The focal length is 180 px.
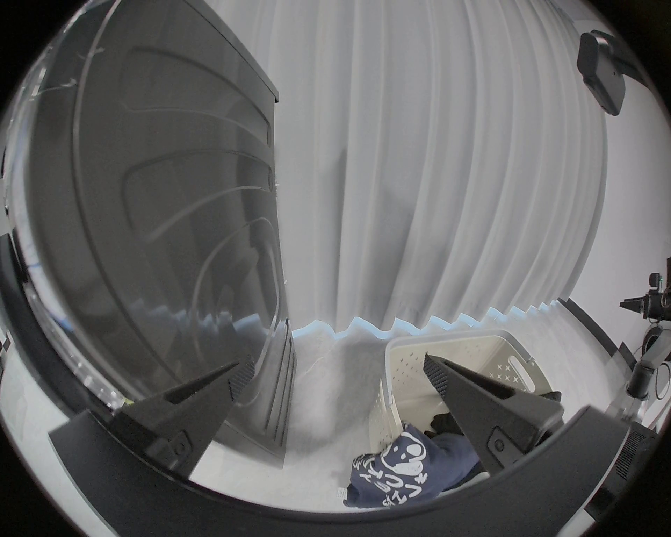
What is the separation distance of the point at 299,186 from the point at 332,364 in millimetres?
658

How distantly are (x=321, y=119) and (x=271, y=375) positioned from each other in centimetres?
69.1

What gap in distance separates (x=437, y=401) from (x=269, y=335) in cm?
61.5

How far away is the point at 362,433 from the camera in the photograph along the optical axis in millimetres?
437

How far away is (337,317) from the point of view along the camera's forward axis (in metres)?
0.75

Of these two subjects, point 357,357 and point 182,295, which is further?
point 357,357

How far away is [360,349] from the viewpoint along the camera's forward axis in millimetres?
736

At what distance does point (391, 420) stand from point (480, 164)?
0.84 m

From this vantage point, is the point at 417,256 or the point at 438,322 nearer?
the point at 417,256

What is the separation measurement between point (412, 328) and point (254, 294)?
795 mm

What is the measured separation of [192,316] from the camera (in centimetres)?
12.8

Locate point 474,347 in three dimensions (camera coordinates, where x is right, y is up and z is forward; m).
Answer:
(0.369, -0.211, 0.387)

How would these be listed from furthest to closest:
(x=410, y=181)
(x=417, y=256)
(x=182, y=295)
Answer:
(x=417, y=256) → (x=410, y=181) → (x=182, y=295)

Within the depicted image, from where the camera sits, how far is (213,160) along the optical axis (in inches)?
5.55

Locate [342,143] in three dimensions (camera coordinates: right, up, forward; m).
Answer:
(0.021, 0.359, 0.462)

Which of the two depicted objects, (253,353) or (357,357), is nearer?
(253,353)

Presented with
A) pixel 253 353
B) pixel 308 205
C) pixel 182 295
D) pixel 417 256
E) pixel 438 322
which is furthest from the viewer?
pixel 438 322

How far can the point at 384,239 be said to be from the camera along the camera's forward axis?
64.6cm

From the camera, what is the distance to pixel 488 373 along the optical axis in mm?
386

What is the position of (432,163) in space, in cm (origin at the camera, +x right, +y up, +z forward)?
(33.3, 36.0, 52.8)

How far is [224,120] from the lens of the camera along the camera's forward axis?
14.2 cm

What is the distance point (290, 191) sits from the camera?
0.52m

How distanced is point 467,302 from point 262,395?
3.343 ft
